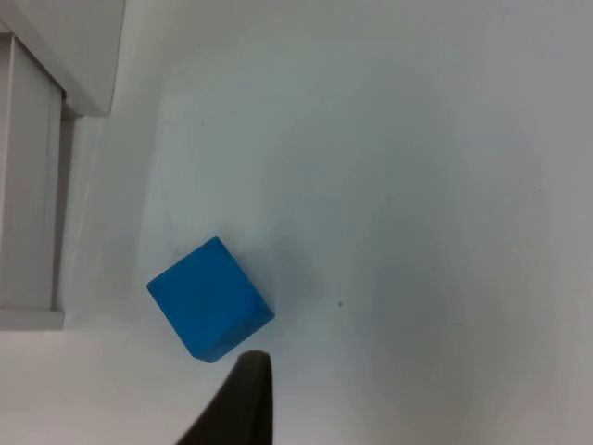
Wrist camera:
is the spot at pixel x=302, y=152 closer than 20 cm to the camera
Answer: No
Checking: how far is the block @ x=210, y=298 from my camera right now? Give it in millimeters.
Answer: That's 308 mm.
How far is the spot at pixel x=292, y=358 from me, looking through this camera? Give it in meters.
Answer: Around 0.345 m.
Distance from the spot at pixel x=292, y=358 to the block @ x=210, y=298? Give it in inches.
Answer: About 2.8 in apart.
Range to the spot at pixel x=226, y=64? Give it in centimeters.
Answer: Roughly 41.0 cm from the viewpoint.
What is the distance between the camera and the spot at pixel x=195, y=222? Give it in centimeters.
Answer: About 37.6 cm.
